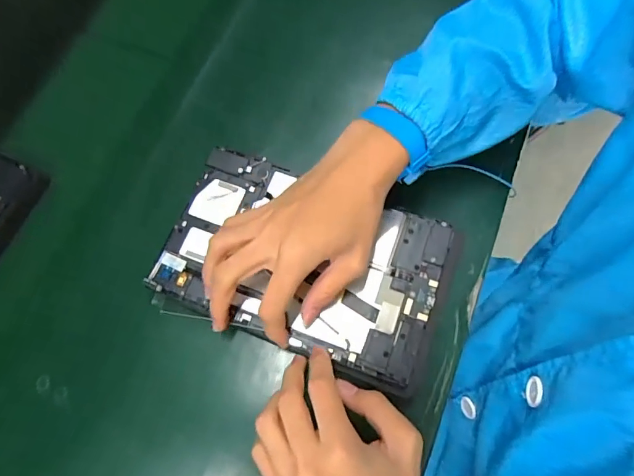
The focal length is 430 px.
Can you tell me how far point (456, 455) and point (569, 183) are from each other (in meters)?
1.158

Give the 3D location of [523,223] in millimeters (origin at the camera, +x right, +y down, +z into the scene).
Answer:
(665, -47, 1369)

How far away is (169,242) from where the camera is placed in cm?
39.0

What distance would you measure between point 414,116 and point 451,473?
0.350 metres

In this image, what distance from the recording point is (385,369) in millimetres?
351

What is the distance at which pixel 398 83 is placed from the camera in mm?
350

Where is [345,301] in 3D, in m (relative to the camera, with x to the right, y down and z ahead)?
(0.025, 0.055, 0.373)

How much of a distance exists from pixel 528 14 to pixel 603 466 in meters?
0.321

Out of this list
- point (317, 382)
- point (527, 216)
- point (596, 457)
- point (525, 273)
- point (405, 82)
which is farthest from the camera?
point (527, 216)

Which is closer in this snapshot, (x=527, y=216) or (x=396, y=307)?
(x=396, y=307)

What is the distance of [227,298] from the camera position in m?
0.333

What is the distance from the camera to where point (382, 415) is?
0.315m

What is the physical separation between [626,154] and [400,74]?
0.174m

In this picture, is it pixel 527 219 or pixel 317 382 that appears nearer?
pixel 317 382

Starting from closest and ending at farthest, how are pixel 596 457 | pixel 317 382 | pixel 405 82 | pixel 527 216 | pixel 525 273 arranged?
1. pixel 596 457
2. pixel 317 382
3. pixel 405 82
4. pixel 525 273
5. pixel 527 216

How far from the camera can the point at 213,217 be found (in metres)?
0.397

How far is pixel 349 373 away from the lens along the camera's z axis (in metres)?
0.352

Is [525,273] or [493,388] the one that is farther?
[525,273]

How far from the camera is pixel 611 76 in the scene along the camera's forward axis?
1.037ft

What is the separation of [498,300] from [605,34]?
0.760ft

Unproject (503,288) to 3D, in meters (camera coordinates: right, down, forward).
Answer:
(0.179, 0.049, 0.410)

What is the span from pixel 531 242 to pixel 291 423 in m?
1.284

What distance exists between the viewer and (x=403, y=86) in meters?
0.348
